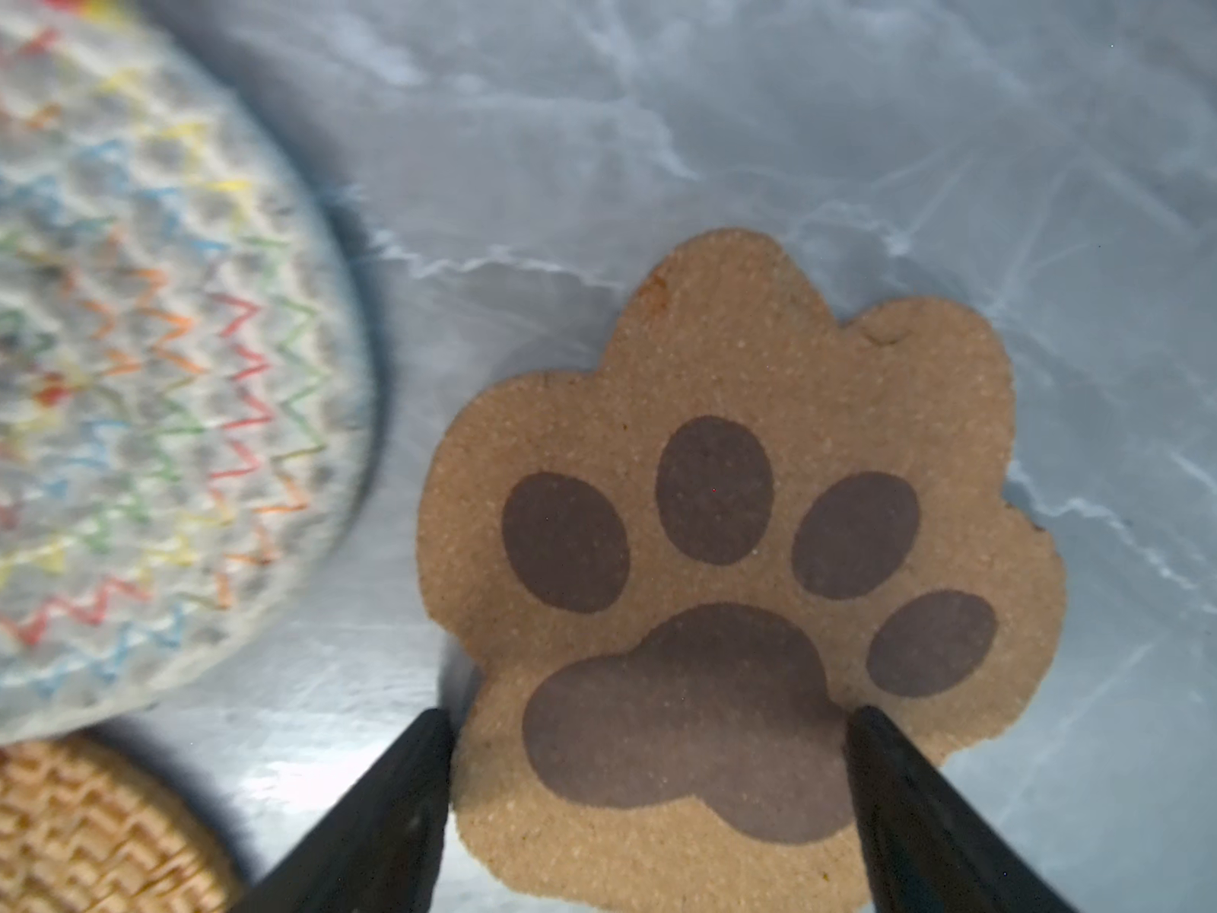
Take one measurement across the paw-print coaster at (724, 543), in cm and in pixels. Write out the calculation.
Physical span ≈ 12.0 cm
Edge pixels: (420, 571), (1062, 571)
Span in pixels = 1062 − 420 = 642 px
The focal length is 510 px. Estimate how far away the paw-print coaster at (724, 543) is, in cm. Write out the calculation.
Depth = focal length × physical span ÷ span in pixels = 510 × 12.0 ÷ 642 = 9.5 cm
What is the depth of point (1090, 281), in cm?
9.3
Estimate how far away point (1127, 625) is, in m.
0.106
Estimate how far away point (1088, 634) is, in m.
0.105
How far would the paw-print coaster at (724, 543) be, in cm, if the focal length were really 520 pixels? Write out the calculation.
Depth = focal length × physical span ÷ span in pixels = 520 × 12.0 ÷ 642 = 9.7 cm
